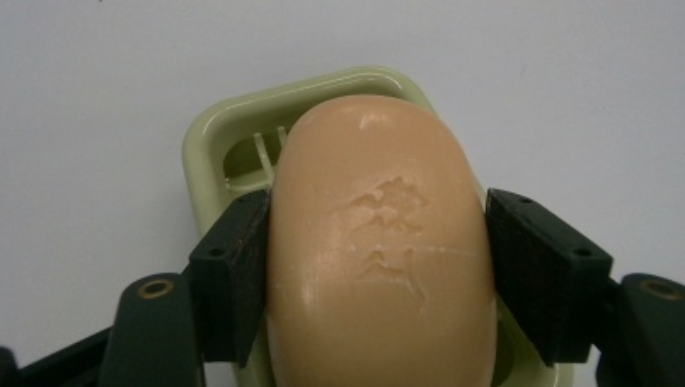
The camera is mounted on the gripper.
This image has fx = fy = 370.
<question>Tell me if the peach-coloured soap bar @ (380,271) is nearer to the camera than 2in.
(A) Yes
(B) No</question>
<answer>B</answer>
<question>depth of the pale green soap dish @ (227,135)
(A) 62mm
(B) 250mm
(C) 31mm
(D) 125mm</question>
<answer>D</answer>
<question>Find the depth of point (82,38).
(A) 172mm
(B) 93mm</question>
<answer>A</answer>
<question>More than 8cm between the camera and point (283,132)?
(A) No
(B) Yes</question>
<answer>B</answer>
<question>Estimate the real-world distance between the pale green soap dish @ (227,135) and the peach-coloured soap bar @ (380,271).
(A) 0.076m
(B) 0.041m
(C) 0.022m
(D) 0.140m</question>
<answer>A</answer>
